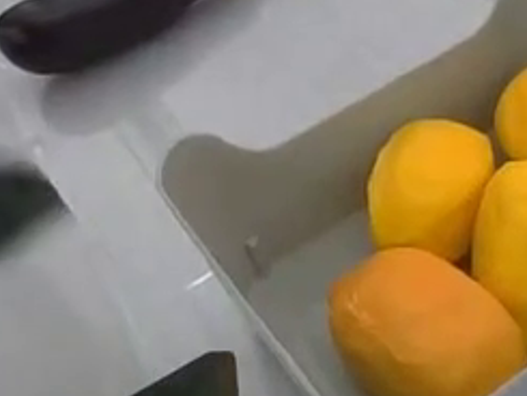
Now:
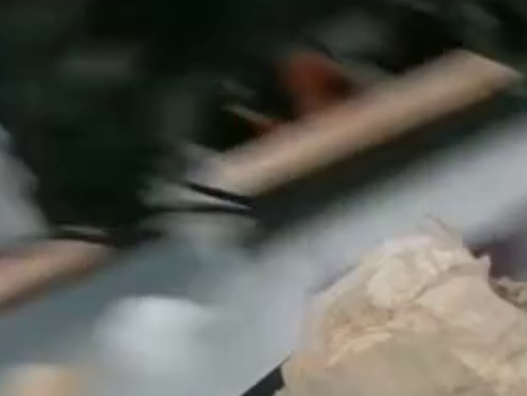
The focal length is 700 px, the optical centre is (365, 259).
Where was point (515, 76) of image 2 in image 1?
out of view
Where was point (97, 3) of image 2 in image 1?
moved
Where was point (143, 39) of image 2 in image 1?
moved
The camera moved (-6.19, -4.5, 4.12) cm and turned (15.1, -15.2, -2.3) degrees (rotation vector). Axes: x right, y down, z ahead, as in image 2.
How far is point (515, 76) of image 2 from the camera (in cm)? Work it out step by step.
Same point in image 1: out of view, so can't triangulate
Estimated depth ≈ 62.0 cm
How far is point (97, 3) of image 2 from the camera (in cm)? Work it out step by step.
Same point in image 1: it moved, so can't triangulate
Estimated depth ≈ 24.5 cm
